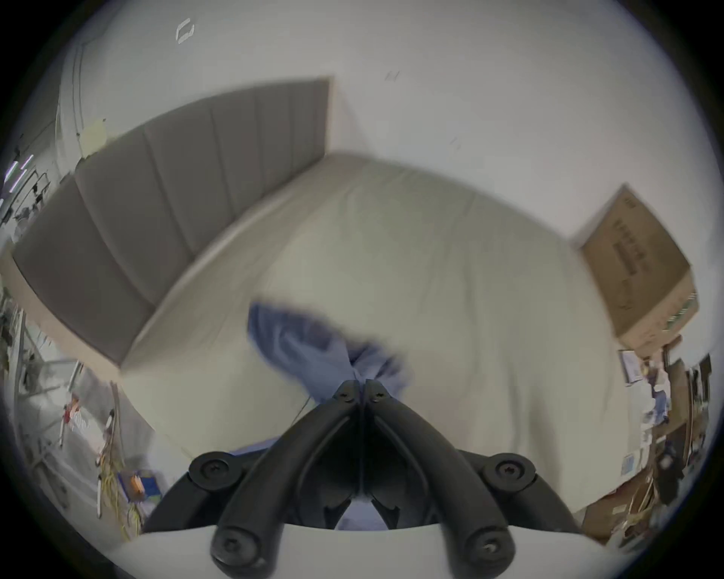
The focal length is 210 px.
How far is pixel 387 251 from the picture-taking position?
53.9cm

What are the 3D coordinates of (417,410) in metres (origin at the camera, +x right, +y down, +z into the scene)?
(0.093, 0.202, 0.317)

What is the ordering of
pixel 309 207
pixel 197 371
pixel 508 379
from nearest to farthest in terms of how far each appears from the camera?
pixel 197 371 → pixel 508 379 → pixel 309 207

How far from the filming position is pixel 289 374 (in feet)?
1.062

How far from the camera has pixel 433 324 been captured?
0.422m

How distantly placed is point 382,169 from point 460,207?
0.404 m

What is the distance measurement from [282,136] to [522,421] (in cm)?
101.0

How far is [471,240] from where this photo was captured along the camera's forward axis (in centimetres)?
63.3

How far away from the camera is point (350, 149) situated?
89.8 centimetres

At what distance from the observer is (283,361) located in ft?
1.072

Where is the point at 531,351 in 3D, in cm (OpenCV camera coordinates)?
(41.2, 14.8, 40.2)

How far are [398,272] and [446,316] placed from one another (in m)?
0.152

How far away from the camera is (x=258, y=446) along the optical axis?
246 mm

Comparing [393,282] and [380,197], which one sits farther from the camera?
[380,197]

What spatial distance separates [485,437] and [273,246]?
0.624m

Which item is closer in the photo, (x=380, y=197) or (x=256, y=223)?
(x=256, y=223)

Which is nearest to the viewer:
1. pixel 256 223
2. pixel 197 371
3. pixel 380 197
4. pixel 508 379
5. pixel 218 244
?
pixel 197 371

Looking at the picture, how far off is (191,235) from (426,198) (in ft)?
2.597

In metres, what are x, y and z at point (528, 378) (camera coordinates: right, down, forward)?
(0.371, 0.197, 0.359)

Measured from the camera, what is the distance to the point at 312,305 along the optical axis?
41.7 cm

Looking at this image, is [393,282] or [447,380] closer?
[447,380]

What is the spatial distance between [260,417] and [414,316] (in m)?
0.343

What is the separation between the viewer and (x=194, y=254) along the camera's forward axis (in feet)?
1.386
